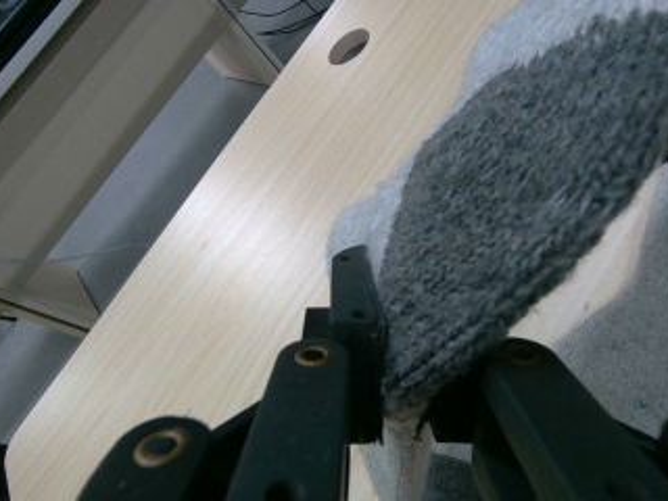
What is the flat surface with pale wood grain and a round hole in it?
It is a light wooden desk or table top.
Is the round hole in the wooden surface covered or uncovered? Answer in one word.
Uncovered
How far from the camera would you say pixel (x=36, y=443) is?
448 millimetres
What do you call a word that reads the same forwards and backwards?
A palindrome
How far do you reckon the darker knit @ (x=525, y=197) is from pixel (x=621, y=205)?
14 millimetres
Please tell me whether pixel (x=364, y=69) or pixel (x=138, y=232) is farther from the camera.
Pixel (x=138, y=232)
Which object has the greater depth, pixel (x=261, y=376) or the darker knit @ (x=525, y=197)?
Pixel (x=261, y=376)
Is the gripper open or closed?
The gripper is closed on some grey fabric.
